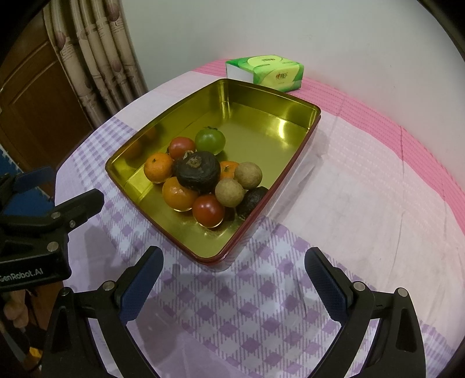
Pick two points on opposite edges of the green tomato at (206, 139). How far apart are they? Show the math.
True size: about 3.7 cm
Opposite edges: (195, 136), (225, 144)
Size in the image = sqrt((225 - 195)^2 + (144 - 136)^2) = 31 px
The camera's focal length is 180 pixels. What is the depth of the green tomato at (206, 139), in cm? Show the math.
Distance from the camera = focal length * true size / size in the image = 180 * 3.7 / 31 = 21.5 cm
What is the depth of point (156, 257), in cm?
9.4
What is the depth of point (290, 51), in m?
0.33
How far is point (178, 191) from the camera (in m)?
0.17
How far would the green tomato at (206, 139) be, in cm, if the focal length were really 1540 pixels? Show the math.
Distance from the camera = focal length * true size / size in the image = 1540 * 3.7 / 31 = 183.8 cm
